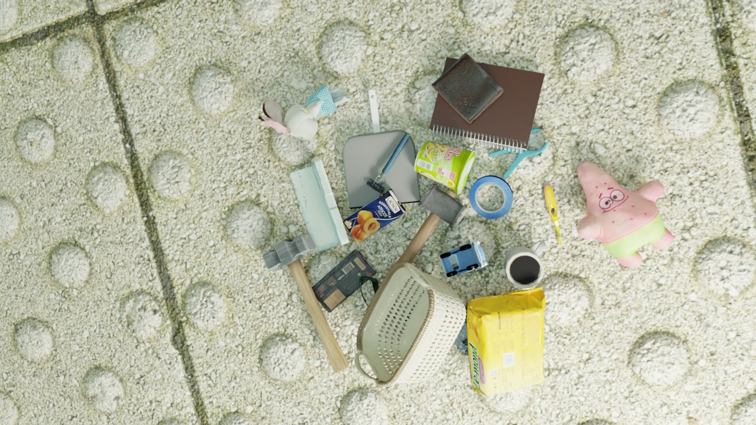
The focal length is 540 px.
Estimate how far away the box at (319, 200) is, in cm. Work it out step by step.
Edges: (305, 167), (332, 247)
True size parallel to the image plane ≈ 19.0 cm
Apparent size = √((332 - 305)² + (247 - 167)²) = 84 px
Depth = focal length · true size / apparent size = 540 · 19.0 / 84 = 122.1 cm
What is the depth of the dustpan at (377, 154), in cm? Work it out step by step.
Edges: (370, 89), (379, 195)
True size parallel to the image plane ≈ 23.8 cm
Apparent size = √((379 - 370)² + (195 - 89)²) = 106 px
Depth = focal length · true size / apparent size = 540 · 23.8 / 106 = 121.2 cm
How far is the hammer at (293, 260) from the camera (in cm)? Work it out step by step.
Edges: (285, 241), (337, 371)
True size parallel to the image plane ≈ 32.1 cm
Apparent size = √((337 - 285)² + (371 - 241)²) = 140 px
Depth = focal length · true size / apparent size = 540 · 32.1 / 140 = 123.8 cm
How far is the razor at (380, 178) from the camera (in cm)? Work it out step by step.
Edges: (410, 136), (370, 187)
True size parallel to the image plane ≈ 14.2 cm
Apparent size = √((410 - 370)² + (187 - 136)²) = 65 px
Depth = focal length · true size / apparent size = 540 · 14.2 / 65 = 118.0 cm
